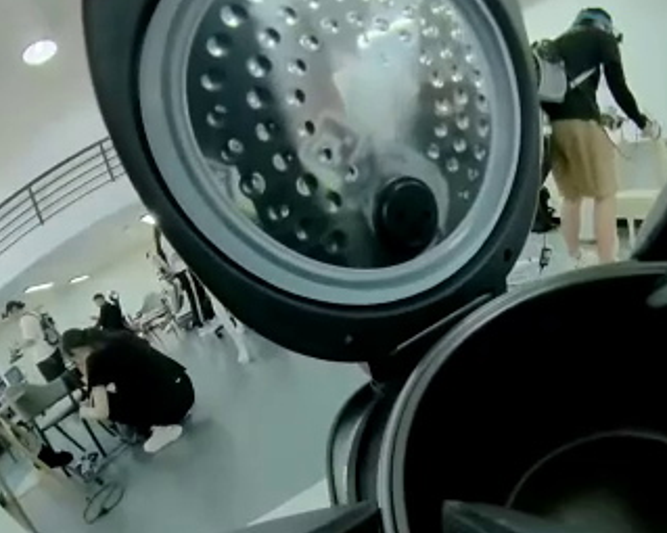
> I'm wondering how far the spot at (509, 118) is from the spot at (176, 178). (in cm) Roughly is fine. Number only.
21
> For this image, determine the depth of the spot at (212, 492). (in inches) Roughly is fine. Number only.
45
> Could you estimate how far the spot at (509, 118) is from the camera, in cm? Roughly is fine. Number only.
21
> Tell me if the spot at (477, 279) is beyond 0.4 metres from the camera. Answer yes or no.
no
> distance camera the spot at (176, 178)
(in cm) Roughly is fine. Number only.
14
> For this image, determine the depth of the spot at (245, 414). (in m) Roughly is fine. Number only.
1.66
